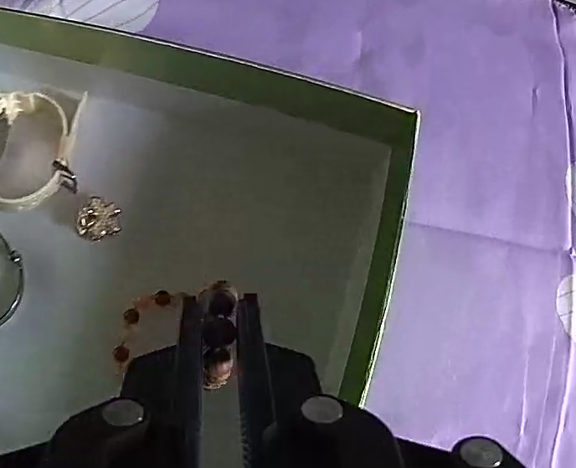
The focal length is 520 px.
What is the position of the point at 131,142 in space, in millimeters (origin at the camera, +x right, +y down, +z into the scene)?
(-84, -49, 267)

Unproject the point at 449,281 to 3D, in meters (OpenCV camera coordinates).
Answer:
(0.089, 0.027, 0.276)

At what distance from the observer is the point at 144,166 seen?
26.5 centimetres

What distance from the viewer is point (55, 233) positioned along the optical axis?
250mm

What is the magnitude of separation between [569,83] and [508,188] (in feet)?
0.364

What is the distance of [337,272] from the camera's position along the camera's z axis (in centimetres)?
26.4

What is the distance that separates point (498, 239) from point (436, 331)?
2.62 inches

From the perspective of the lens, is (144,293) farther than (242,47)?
No

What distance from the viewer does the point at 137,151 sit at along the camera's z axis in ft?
0.873

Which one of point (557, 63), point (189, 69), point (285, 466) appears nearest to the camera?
point (285, 466)

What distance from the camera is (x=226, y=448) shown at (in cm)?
23.6

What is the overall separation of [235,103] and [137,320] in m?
0.117

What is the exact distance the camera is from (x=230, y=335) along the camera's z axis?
12.6 cm

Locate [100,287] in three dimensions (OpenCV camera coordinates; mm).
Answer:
(-93, 28, 247)

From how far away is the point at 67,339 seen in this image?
238 millimetres

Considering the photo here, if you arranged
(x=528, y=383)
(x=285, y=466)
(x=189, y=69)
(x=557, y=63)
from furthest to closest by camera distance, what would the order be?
(x=557, y=63) → (x=528, y=383) → (x=189, y=69) → (x=285, y=466)

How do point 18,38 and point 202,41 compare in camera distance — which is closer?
point 18,38

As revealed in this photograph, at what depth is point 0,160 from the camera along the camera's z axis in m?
0.254

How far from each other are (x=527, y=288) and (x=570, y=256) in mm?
41

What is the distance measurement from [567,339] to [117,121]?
0.293 meters

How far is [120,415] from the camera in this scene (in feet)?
0.242

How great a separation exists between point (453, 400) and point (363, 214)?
4.44 inches
